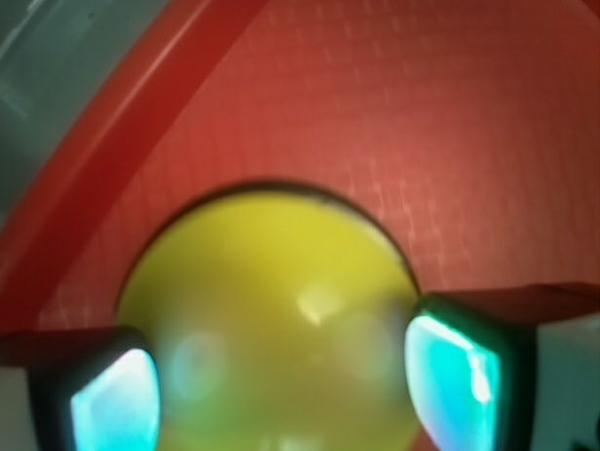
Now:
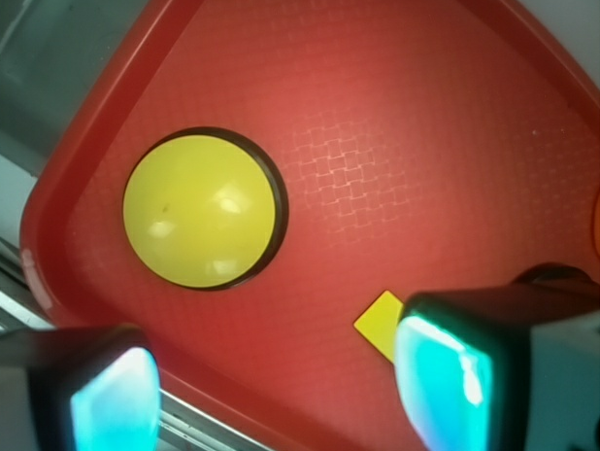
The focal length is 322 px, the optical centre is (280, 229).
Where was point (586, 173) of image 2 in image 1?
out of view
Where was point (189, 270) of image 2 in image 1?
out of view
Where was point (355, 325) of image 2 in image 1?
out of view
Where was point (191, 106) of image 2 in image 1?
[242, 163]
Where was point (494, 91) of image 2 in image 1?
out of view
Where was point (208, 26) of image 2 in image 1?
[274, 37]
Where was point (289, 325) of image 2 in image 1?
out of view
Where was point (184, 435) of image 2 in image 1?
out of view
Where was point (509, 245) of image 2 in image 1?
out of view
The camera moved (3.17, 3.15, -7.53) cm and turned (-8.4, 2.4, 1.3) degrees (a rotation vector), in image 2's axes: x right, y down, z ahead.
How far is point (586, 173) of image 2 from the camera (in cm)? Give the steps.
Match in image 1: out of view, so can't triangulate
Depth by eye ≈ 19.6 cm
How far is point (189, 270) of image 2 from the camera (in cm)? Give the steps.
Match in image 1: out of view, so can't triangulate
Depth by eye ≈ 14.7 cm
